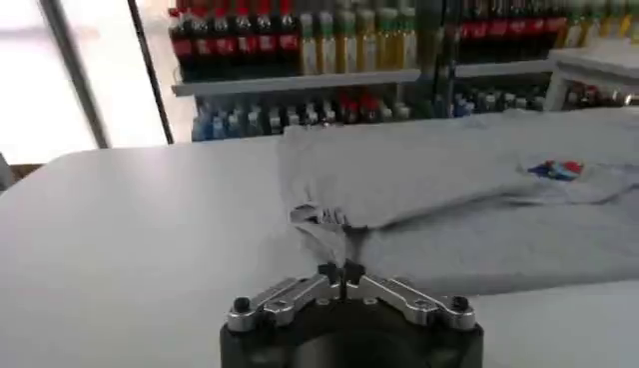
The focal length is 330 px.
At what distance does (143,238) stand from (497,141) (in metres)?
0.421

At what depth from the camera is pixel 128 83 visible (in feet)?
5.615

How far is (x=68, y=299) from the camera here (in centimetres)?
23.1

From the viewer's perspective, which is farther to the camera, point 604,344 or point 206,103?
point 206,103

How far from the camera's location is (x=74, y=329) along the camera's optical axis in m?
0.209

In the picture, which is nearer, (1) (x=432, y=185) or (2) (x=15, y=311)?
(2) (x=15, y=311)

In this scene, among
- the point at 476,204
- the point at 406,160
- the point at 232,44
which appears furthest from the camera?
the point at 232,44

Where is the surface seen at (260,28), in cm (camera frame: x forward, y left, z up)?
(110.5, 20.3, 53.7)

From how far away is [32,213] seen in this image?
332 millimetres

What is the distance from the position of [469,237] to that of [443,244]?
0.025 metres

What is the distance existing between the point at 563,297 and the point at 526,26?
131.2 cm

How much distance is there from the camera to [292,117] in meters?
1.260

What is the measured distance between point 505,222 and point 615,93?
1547 mm

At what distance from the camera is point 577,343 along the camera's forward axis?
18.6cm

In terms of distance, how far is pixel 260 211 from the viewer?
1.043ft

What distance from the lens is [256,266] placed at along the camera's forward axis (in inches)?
9.91

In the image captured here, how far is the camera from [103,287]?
9.42 inches

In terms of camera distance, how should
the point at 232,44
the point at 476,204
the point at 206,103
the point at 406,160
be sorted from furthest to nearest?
the point at 206,103
the point at 232,44
the point at 406,160
the point at 476,204

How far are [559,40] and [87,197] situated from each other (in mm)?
1560

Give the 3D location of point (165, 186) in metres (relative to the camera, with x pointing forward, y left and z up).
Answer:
(0.371, 0.175, 0.002)

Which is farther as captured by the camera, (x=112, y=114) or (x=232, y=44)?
(x=112, y=114)

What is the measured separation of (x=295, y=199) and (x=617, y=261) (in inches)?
10.21

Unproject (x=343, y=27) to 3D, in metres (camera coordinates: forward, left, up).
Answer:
(1.138, -0.081, 0.556)
